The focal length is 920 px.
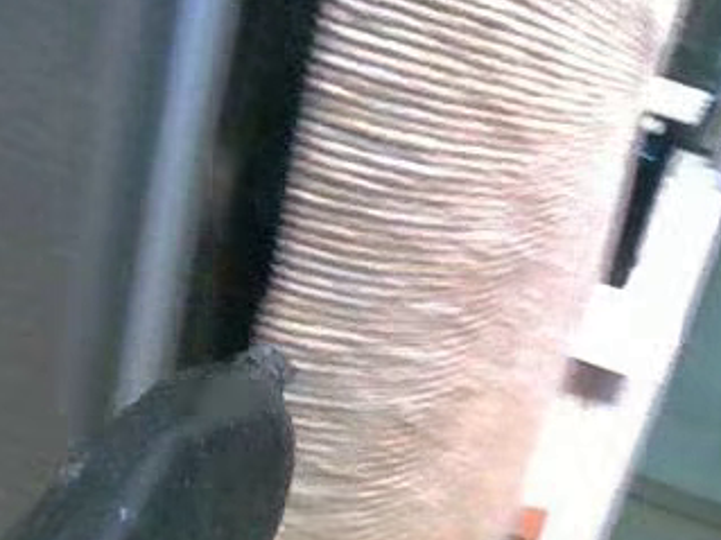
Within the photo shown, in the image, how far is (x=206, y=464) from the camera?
0.07 metres

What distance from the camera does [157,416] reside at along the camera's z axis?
0.08m

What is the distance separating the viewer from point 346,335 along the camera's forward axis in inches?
4.40

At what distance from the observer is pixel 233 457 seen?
0.258ft

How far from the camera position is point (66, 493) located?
7.1 cm

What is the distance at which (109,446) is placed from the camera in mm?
75
